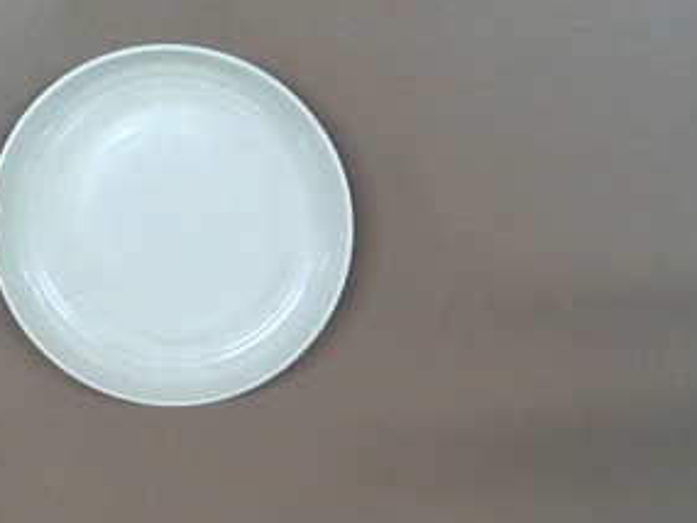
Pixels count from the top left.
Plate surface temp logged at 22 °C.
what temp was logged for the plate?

The plate was logged at 22 °C.

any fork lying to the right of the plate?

No, there's no fork there, just bare surface.

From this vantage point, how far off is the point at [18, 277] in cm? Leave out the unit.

51.6

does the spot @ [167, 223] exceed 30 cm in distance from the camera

Yes.

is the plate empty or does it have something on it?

Empty

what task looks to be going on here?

No task is clear from this view, it only shows a dish sitting on a plain brownish surface.

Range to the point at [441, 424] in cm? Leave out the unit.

57.0

